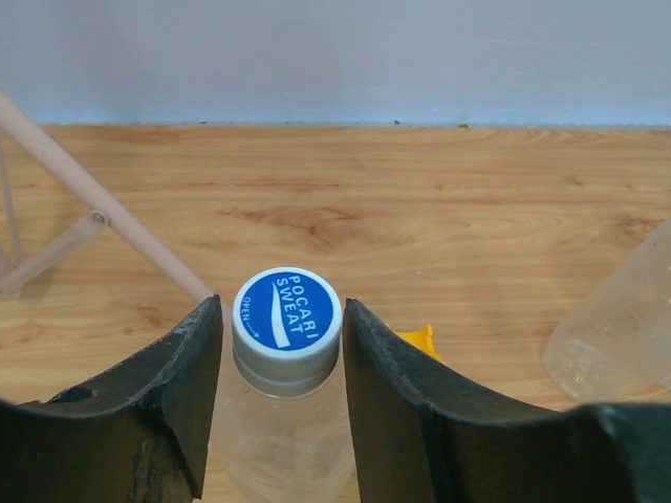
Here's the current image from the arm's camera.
Estimate the straight-line distance from the gripper tips to the white cap. Answer in mm. 33 mm.
